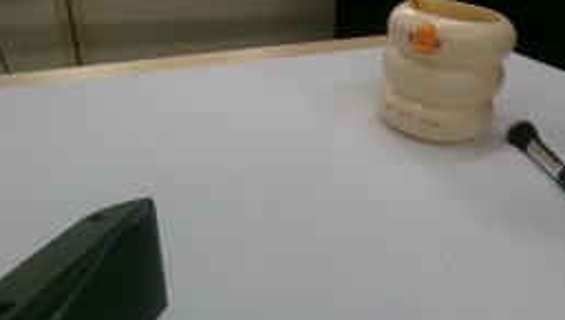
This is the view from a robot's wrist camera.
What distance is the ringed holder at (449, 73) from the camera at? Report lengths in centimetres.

around 35.4 centimeters

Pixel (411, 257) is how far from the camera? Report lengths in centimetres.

around 26.0 centimeters

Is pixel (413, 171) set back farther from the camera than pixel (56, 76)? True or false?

false

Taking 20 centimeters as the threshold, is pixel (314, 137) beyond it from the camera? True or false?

true

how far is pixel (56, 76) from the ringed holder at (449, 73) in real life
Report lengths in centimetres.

around 38.8 centimeters

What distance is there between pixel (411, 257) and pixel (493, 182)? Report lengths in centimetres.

around 11.9 centimeters

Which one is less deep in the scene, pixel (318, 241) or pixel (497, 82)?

pixel (318, 241)

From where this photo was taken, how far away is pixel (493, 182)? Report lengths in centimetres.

around 33.6 centimeters

